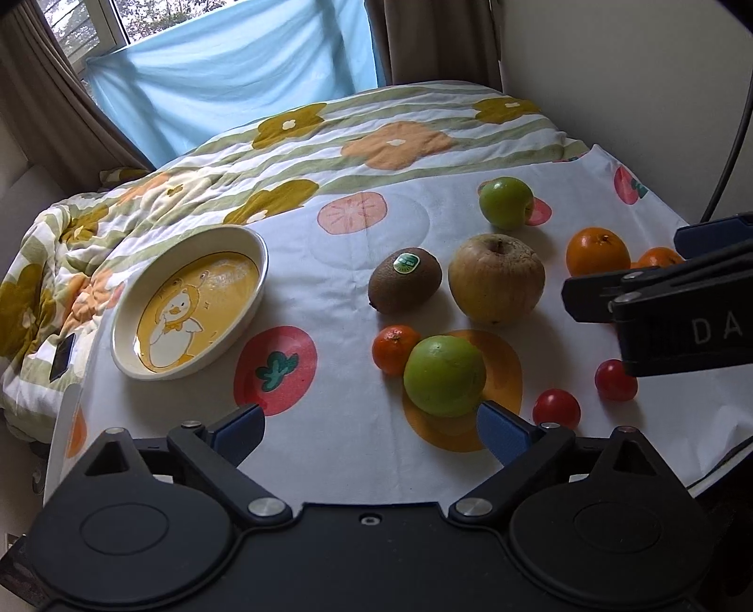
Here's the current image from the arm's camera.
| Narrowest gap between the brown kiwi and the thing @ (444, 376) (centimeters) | 5.5 |
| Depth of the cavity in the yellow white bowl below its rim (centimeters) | 2.9 |
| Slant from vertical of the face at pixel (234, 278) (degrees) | 88 |
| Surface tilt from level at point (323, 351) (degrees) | 0 |
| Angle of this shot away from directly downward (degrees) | 40 |
